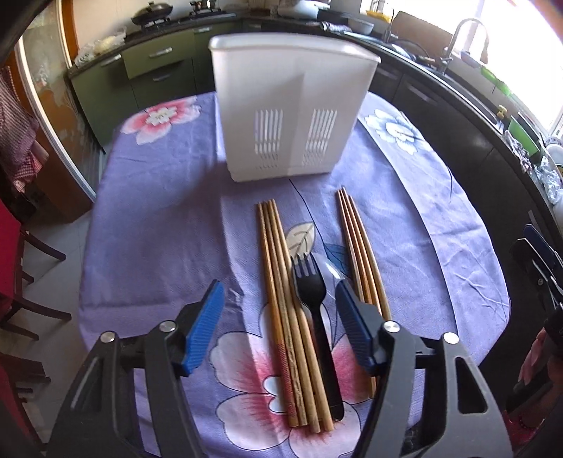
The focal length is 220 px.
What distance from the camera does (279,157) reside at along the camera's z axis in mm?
224

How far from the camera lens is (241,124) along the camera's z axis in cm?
17.5

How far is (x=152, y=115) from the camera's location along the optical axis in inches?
12.76

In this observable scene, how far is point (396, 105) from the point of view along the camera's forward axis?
0.636 m

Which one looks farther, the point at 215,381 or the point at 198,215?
the point at 198,215

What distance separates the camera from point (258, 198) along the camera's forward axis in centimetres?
24.0

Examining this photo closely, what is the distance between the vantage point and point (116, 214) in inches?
8.48

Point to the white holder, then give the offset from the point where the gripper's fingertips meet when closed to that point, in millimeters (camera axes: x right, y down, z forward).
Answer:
[289,106], offset (8, -143, 36)

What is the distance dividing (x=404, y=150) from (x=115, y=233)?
1.487 feet

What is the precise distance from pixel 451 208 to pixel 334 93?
0.874ft

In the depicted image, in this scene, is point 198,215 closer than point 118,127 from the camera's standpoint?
Yes

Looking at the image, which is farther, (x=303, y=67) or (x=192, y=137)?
(x=192, y=137)

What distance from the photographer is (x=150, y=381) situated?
0.044 m

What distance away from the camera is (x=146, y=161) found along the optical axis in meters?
0.260

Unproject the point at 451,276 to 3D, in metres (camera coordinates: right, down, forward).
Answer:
(0.221, 0.058, 0.210)

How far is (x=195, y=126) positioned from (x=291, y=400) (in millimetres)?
381

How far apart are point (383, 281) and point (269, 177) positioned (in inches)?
6.85

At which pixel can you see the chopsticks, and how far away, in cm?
(282, 299), 18.5 cm

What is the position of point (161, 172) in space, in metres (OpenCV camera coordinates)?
(-0.158, -0.077, 0.251)
